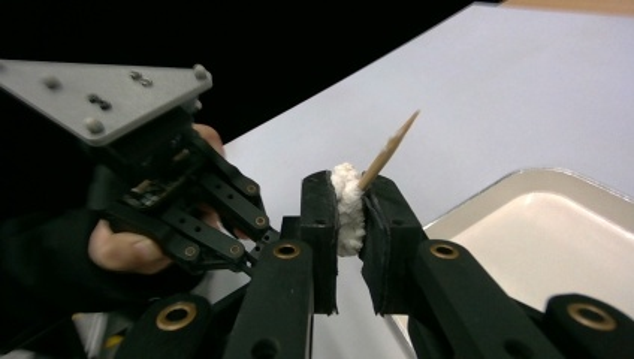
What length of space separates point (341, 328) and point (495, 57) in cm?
35.4

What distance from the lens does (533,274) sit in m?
0.192

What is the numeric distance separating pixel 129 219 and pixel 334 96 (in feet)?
1.219

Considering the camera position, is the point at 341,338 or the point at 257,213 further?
the point at 341,338

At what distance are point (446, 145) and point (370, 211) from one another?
0.246 meters

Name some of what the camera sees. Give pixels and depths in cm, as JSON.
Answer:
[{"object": "soft white marshmallow", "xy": [347, 205], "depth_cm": 9.5}]

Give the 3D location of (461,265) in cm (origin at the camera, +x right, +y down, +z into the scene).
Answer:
(3.0, 1.7, 6.6)

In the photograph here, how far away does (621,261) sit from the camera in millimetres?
178

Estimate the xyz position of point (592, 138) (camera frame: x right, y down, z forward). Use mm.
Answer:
(212, -32, 246)

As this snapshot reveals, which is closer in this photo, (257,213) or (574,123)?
(257,213)

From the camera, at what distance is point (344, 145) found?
0.377m

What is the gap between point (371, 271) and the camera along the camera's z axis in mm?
87

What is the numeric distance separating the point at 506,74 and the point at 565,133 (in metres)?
0.119

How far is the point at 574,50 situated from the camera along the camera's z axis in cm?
33.2

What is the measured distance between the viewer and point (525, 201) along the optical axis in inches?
9.01

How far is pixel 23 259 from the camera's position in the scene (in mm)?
246

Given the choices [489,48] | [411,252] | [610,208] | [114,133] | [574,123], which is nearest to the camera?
[411,252]

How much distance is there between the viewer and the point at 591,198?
0.201 metres
